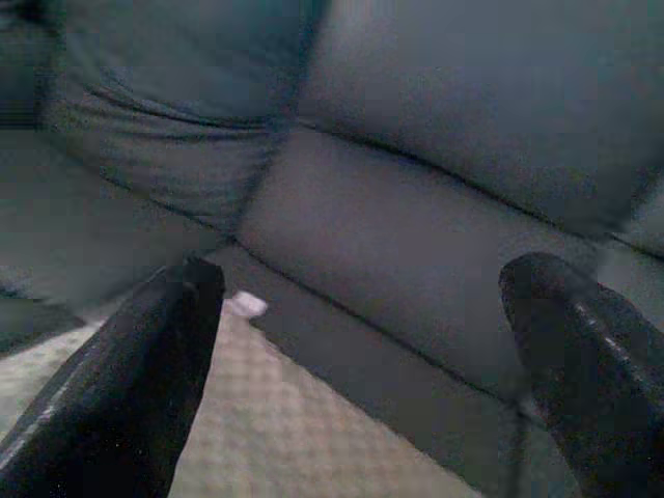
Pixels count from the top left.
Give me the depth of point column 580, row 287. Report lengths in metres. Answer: About 0.078 m.
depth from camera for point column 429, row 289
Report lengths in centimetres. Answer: About 61.5 cm.
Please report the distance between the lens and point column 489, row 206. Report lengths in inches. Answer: Somewhere near 23.7 in.
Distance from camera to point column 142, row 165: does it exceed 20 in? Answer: Yes.
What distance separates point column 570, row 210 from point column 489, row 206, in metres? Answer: approx 0.104 m
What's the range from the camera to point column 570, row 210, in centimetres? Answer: It's roughly 56.8 cm from the lens.
